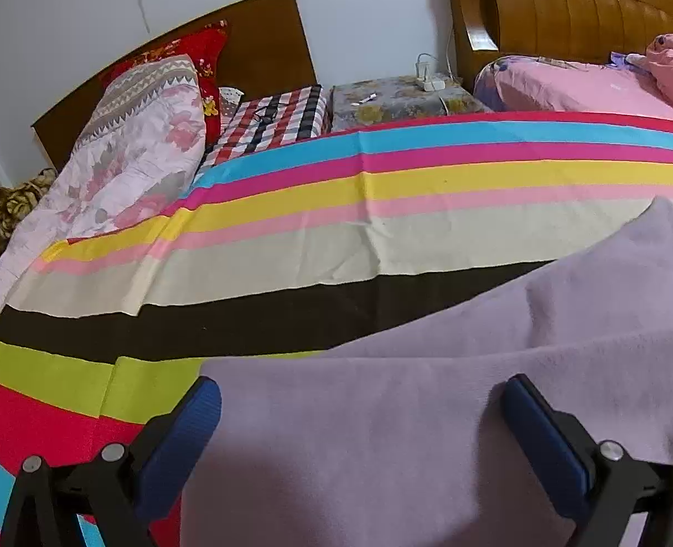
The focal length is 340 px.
> Depth-wise, the bed at pixel (309,231) or the spot at pixel (419,474): which comes first?
the spot at pixel (419,474)
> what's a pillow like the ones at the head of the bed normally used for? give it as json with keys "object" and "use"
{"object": "pillow", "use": "resting your head on while sleeping"}
> Which object, the surface at (112,62) or the surface at (465,181), has more distance to the camera?
the surface at (112,62)
> Range to the surface at (375,60) in cm?
120.6 cm
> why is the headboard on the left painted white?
it isn't white, the headboard on the left is dark brown.
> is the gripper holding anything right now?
no, its jaws are open
> With the surface at (107,453) as zero, what's the depth of the surface at (423,335) in cm?
8.6 cm
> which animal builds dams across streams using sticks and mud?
a beaver
